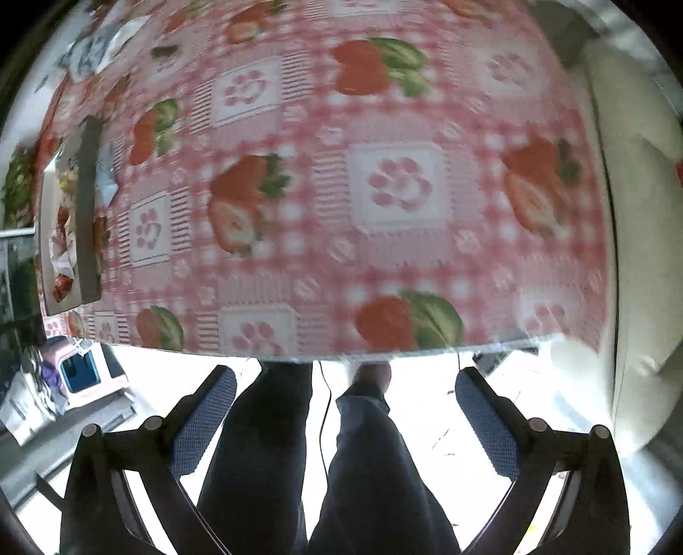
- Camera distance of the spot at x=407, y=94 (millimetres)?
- Approximately 181 millimetres
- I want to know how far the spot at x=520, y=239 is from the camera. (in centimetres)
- Approximately 19 centimetres
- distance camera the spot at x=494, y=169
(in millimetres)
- Approximately 181 millimetres
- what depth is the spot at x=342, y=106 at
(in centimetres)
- Approximately 19 centimetres
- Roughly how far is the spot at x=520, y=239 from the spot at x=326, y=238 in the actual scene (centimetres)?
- Approximately 17 centimetres
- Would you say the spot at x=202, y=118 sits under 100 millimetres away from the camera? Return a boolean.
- False
